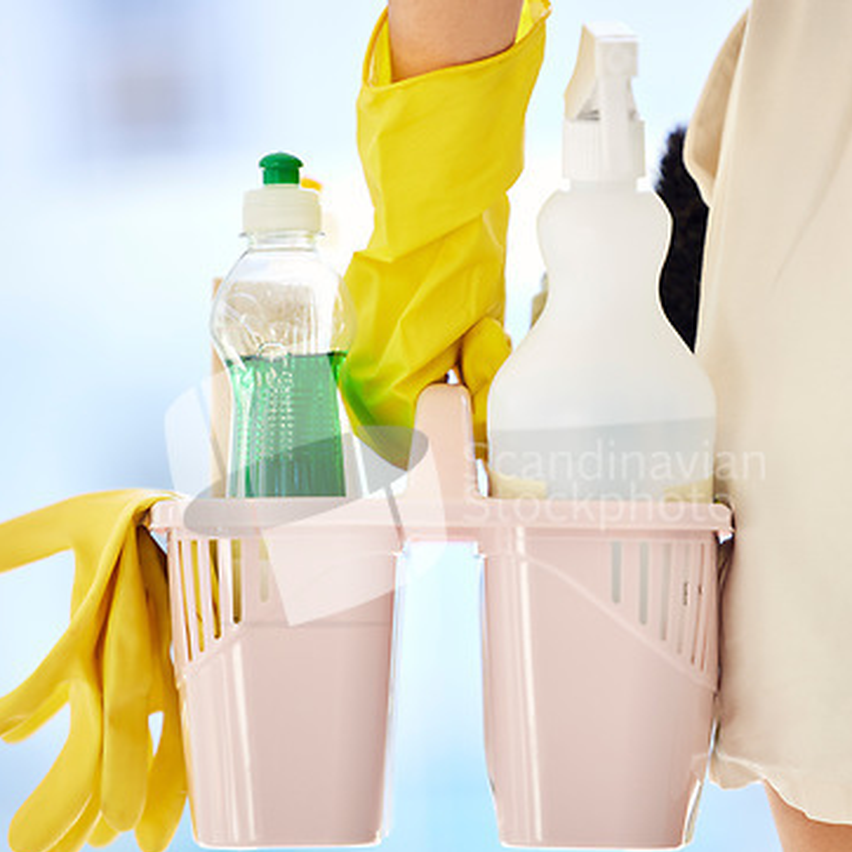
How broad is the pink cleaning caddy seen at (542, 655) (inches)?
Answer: 9.4
